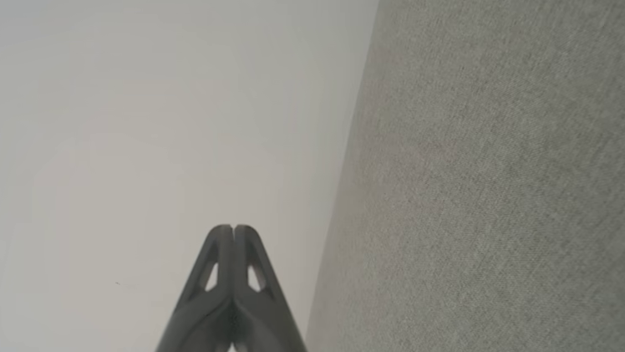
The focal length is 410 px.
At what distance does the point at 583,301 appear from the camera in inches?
6.31

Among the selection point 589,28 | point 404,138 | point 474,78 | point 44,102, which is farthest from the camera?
point 44,102

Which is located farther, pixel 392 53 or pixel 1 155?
pixel 1 155

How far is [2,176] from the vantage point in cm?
47.5

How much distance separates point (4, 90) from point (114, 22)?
159 mm

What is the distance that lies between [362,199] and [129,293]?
0.439 m

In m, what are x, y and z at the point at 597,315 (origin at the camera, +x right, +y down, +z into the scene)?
(0.093, 0.046, 0.156)

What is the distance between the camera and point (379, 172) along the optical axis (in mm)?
331

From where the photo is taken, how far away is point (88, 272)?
577 millimetres

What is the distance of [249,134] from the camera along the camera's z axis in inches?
21.64

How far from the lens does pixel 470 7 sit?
22.1 cm

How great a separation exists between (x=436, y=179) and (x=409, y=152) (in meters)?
0.038

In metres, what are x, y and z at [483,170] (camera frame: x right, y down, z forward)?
(0.077, -0.003, 0.209)

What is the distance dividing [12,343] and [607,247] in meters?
0.769

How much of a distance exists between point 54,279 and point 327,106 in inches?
18.82

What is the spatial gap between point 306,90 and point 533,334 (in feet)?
1.366

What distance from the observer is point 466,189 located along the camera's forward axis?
22.2 cm

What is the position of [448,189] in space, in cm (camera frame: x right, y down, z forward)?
(7.0, 0.7, 23.8)

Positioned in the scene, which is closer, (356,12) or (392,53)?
(392,53)

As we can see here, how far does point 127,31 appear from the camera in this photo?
452mm

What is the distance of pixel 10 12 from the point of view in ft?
1.304

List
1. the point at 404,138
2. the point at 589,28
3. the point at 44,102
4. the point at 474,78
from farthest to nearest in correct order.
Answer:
1. the point at 44,102
2. the point at 404,138
3. the point at 474,78
4. the point at 589,28

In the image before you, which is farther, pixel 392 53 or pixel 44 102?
pixel 44 102
